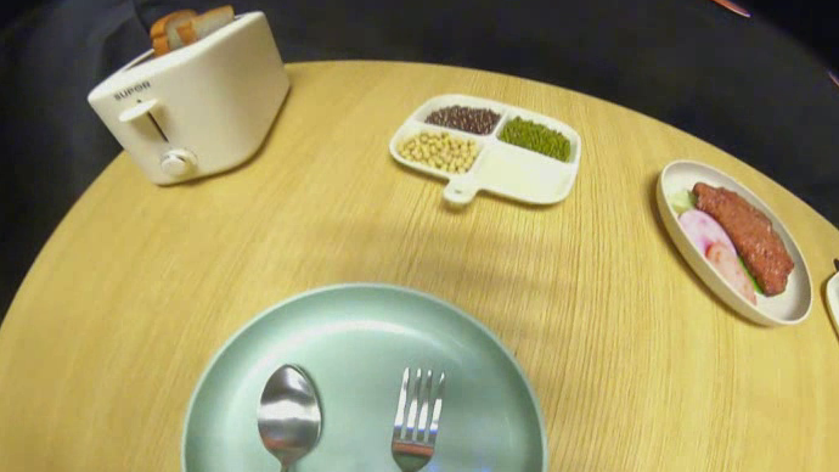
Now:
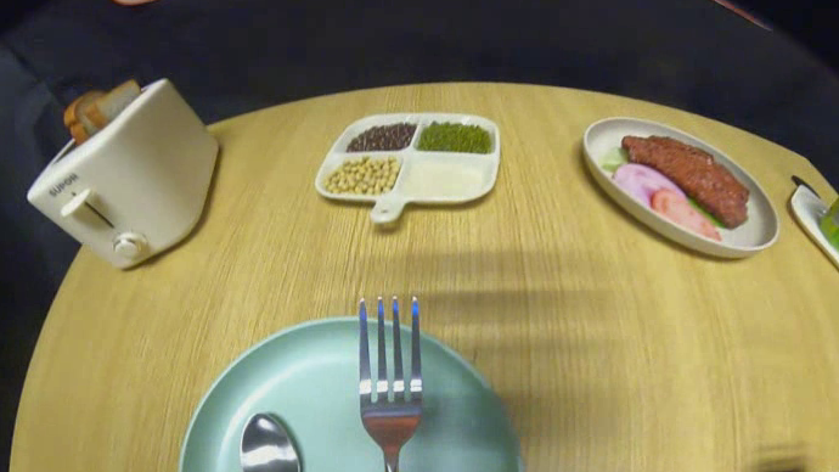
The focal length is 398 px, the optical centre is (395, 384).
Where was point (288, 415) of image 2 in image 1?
[318, 372]
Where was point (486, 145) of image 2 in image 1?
[567, 154]
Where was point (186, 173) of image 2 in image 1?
[255, 104]
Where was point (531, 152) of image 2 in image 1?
[606, 172]
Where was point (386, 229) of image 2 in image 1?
[452, 209]
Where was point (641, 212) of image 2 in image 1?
[694, 258]
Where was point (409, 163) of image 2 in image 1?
[488, 151]
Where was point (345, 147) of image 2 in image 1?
[425, 118]
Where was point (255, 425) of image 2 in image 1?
[281, 375]
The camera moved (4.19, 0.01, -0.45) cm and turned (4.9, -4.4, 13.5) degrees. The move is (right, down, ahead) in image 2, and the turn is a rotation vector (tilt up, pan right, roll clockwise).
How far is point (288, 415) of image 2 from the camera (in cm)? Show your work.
In image 1: (318, 372)
Lens distortion: small
With the camera's turn undone = (318, 372) rotated by (-4.9, 4.4, -13.5) degrees = (352, 420)
Shift in x = 352 - 288 = 64 px
Pixels from centre = 352 - 395 = -43 px
Depth = (focal length * move right - pixels from centre * move ahead) / shift = (398 * 4.19 - (-43) * (-0.45)) / 64 = (1667.62 - 19.35) / 64 = 1648.27 / 64 = 25.8 cm
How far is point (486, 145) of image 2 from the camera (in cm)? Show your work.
In image 1: (567, 154)
Lens distortion: too large to triangulate
Estimated depth ≈ 31.8 cm
